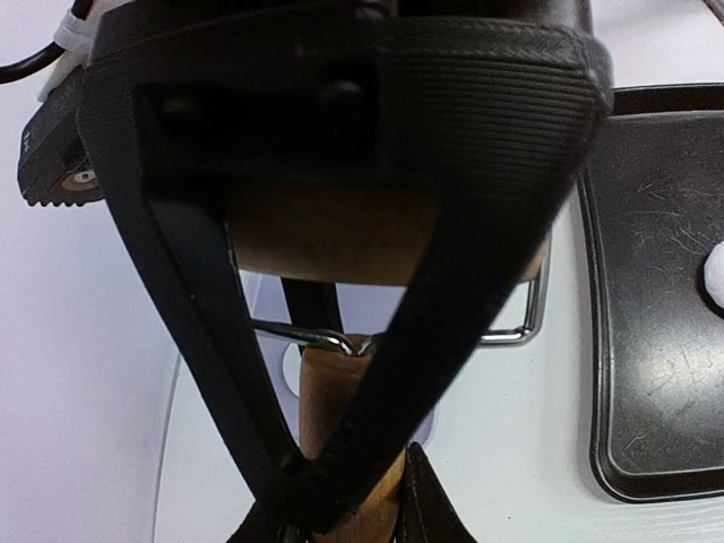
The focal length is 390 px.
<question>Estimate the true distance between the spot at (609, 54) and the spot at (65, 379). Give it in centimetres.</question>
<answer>Straight line: 69.4 centimetres.</answer>
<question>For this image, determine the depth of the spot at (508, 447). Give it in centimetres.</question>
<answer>About 24.4 centimetres.</answer>
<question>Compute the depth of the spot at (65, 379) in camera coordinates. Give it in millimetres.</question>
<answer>Around 324 millimetres.</answer>
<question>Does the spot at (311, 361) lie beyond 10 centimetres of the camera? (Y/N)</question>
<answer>N.</answer>
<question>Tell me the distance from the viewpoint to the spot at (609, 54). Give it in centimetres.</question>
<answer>Depth: 31.8 centimetres.</answer>
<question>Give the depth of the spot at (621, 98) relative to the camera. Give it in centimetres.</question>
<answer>Looks like 27.9 centimetres.</answer>
